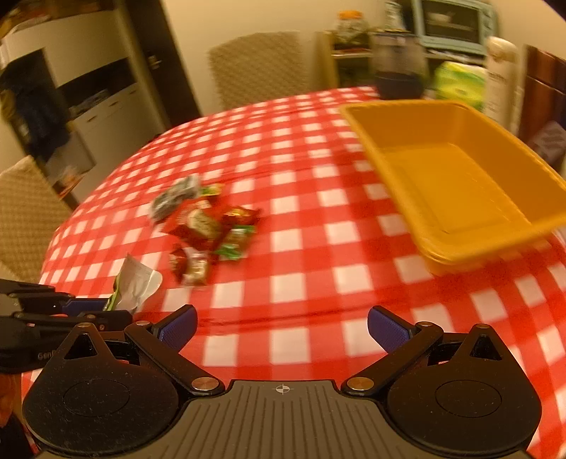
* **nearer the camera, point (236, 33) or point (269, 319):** point (269, 319)
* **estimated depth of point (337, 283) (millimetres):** 215
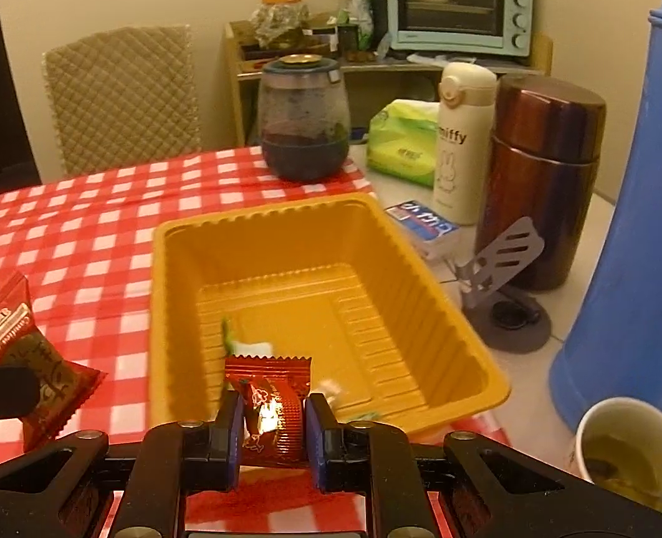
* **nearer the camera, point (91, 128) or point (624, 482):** point (624, 482)
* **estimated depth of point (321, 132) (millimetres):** 592
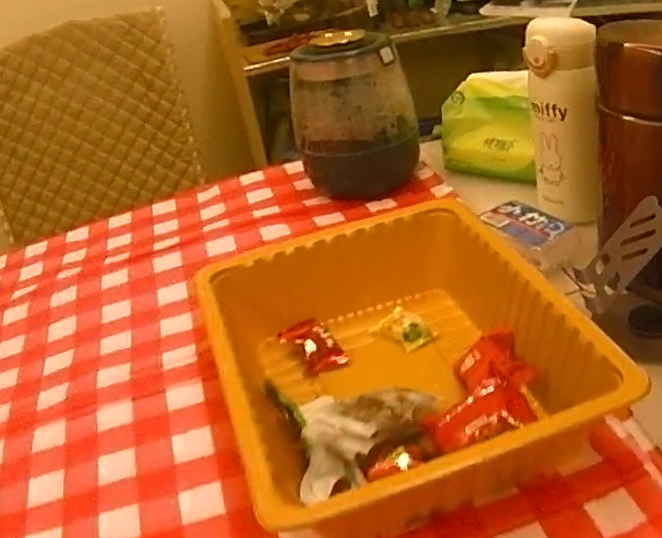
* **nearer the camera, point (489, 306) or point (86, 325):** point (489, 306)
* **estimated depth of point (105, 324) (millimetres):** 635
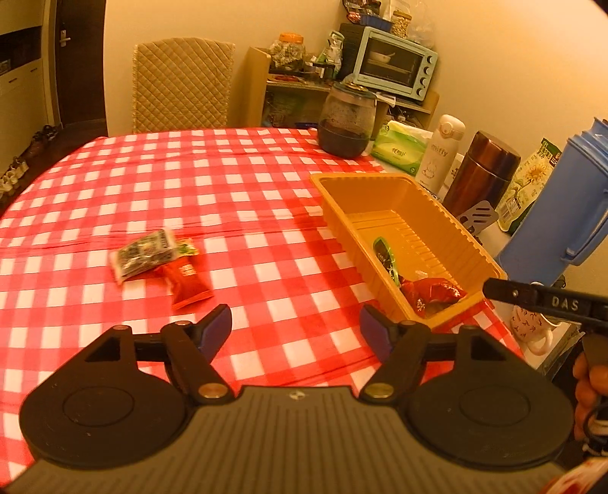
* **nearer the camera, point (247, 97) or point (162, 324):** point (162, 324)
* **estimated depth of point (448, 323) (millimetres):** 334
